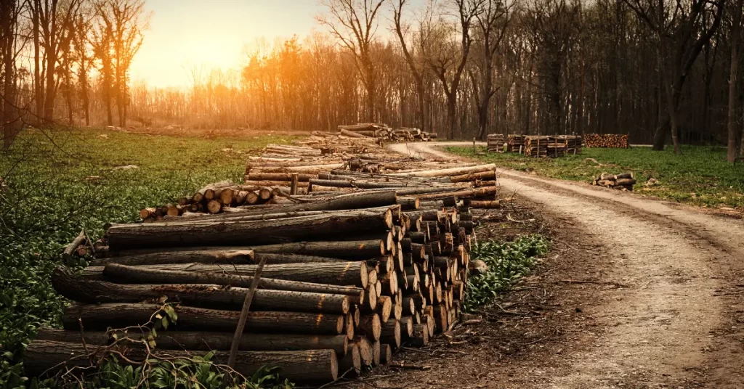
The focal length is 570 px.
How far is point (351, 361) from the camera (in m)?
5.645
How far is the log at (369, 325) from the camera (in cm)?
597.7
